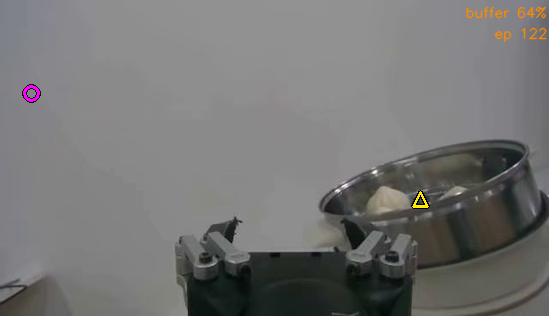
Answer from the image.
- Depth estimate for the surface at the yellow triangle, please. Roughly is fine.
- 51 centimetres or so.
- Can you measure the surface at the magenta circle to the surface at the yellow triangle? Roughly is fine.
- I'd say 87 centimetres.
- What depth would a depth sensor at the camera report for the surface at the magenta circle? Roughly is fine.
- It's about 65 centimetres away.
